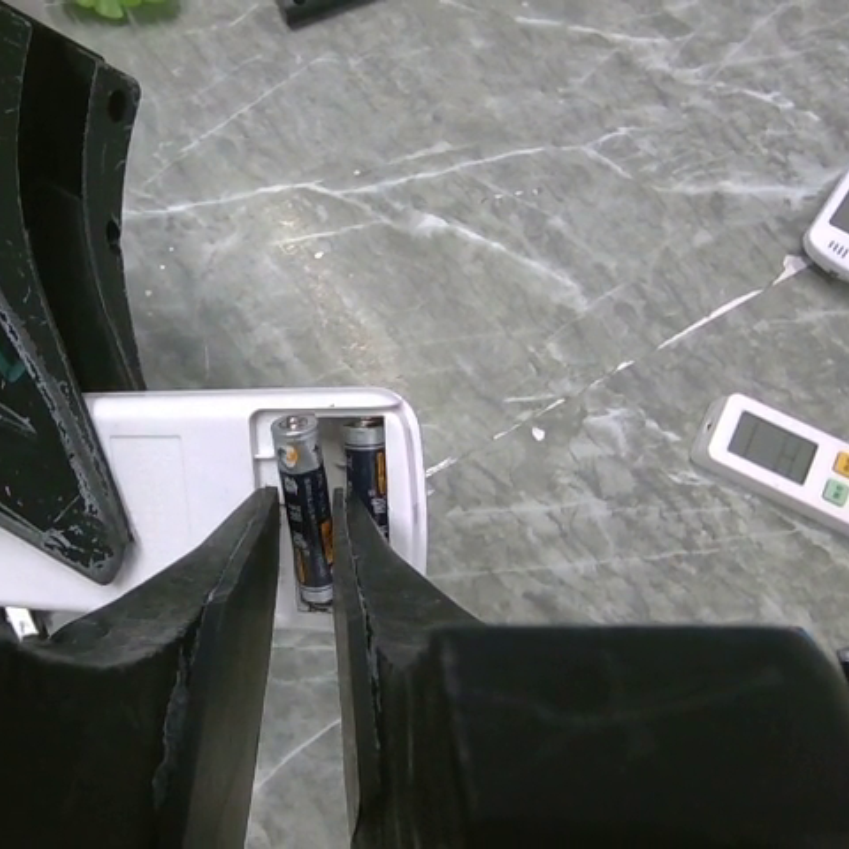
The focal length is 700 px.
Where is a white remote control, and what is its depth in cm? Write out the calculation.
Position in the image: (752, 443)
Edges: (782, 503), (817, 429)
Apparent span = √((817 − 782)² + (503 − 429)²) = 82 px
True span ≈ 3.8 cm
Depth = focal length × true span ÷ apparent span = 700 × 3.8 ÷ 82 = 32.4 cm
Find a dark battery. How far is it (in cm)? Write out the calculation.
Position in the image: (305, 487)
Edges: (292, 414), (323, 605)
Apparent span = √((323 − 292)² + (605 − 414)²) = 193 px
True span ≈ 4.2 cm
Depth = focal length × true span ÷ apparent span = 700 × 4.2 ÷ 193 = 15.2 cm
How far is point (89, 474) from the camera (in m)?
0.152
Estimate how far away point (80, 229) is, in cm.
17.0
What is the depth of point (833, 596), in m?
0.327
